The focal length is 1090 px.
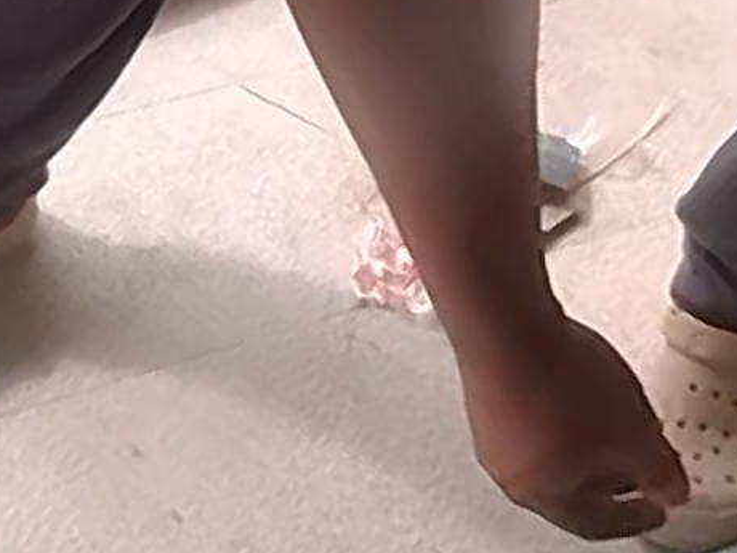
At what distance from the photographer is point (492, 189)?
1.377 feet

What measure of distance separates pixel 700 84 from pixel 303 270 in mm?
466

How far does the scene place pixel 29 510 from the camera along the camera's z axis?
2.739 feet

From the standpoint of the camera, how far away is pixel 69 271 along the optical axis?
3.196 ft

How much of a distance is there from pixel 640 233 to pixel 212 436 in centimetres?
44.2

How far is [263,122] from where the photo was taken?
108.3 centimetres

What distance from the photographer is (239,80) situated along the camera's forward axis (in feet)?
3.661

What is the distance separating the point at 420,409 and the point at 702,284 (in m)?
0.237

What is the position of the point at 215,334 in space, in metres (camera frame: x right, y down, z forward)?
(-0.135, 0.050, 0.943)

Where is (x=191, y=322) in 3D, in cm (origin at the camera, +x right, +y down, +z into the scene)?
(-15.6, 4.1, 94.8)

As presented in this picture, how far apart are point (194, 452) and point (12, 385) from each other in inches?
6.65

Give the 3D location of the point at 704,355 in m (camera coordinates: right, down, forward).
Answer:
(0.247, 0.059, 0.882)

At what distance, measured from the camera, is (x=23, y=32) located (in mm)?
682

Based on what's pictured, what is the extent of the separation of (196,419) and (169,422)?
0.074 feet

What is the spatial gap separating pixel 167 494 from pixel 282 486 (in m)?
0.092

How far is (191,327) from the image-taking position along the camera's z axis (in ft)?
3.098

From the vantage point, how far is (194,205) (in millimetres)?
1025

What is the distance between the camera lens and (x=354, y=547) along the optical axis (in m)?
0.855
